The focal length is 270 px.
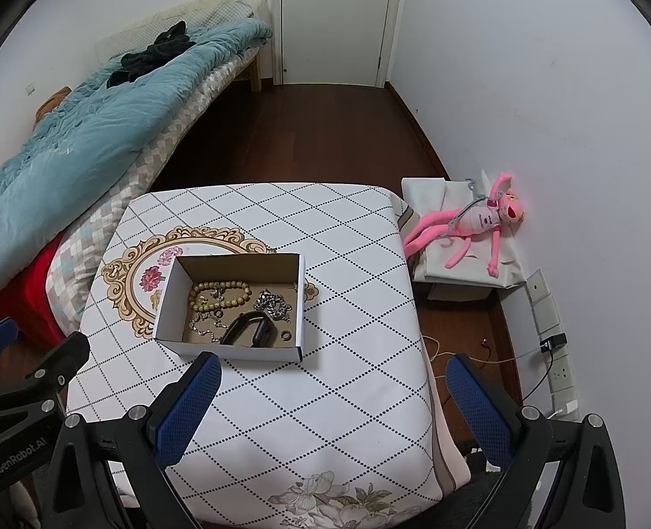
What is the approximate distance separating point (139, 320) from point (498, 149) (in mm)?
1095

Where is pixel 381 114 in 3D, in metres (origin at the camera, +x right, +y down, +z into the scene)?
(0.383, -1.054, 1.657)

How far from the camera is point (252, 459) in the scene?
0.844 feet

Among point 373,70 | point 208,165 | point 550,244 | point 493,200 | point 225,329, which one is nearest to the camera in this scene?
point 225,329

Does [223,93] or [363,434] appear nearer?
[363,434]

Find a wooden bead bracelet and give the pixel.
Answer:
(219, 295)

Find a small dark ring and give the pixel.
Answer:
(286, 335)

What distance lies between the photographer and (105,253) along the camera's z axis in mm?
412

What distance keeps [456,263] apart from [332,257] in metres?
0.484

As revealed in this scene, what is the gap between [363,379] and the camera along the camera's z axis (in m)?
0.321

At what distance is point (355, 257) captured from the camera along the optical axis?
425 millimetres

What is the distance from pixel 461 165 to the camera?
1.025m

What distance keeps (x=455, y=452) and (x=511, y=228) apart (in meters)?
0.707

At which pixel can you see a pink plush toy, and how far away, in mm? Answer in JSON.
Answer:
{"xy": [471, 225], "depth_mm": 757}

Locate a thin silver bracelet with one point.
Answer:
[204,325]

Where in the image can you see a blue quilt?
(72,154)

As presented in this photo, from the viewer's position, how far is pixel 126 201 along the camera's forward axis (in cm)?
51.2

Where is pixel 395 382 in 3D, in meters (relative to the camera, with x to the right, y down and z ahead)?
(0.090, 0.152, 0.317)

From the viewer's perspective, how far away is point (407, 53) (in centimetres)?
139.9

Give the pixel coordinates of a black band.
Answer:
(247,328)

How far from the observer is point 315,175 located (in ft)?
4.033

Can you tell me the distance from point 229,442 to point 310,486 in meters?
0.114
